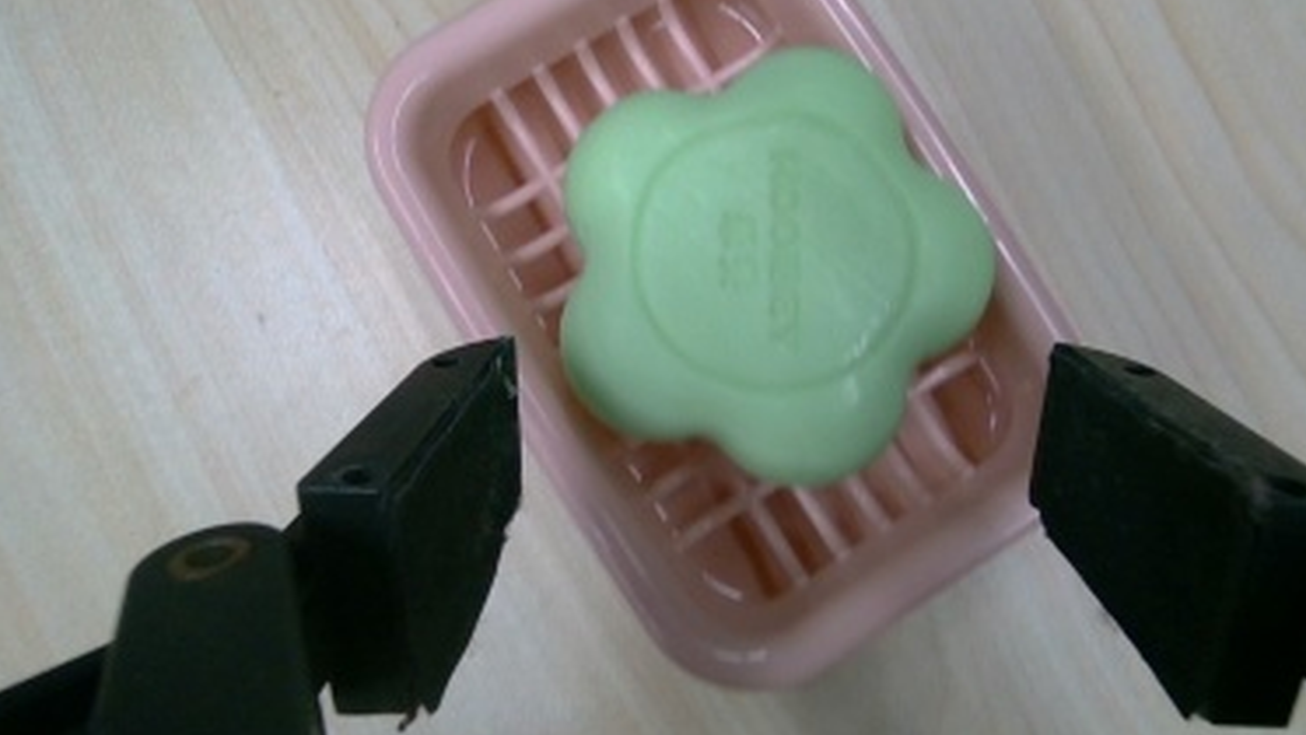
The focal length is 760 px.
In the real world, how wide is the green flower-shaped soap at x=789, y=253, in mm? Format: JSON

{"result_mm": 58}

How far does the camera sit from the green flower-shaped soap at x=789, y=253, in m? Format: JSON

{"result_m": 0.105}

